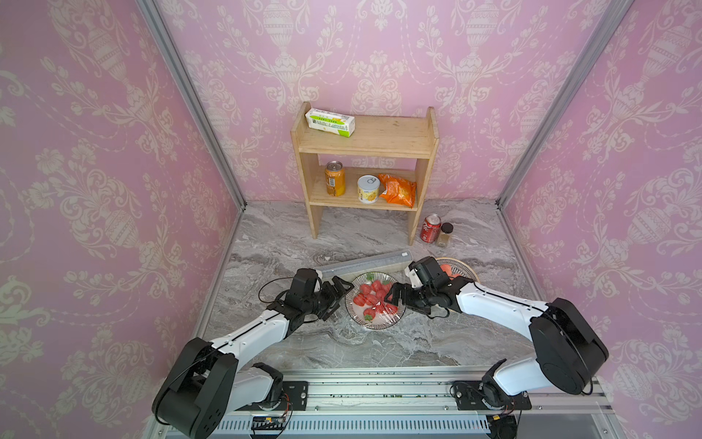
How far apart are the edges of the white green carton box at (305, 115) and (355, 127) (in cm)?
15.5
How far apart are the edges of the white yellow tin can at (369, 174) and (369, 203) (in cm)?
9.9
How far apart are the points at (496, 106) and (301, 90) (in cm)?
65.7
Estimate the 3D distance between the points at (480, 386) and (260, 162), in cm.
107.5
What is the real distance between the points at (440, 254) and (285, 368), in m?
0.674
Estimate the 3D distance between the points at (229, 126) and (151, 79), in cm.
26.4
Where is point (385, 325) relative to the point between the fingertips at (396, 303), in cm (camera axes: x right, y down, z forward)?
-3.9, 6.0, -3.3
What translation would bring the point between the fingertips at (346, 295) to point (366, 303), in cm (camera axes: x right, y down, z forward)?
6.8, 3.4, 3.3
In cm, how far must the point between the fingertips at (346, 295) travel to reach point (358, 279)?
9.7
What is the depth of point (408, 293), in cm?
78.8
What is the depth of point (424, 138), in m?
0.805
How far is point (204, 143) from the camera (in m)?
0.985
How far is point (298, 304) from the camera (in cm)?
68.3
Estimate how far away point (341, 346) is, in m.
0.841
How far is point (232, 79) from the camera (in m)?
0.857
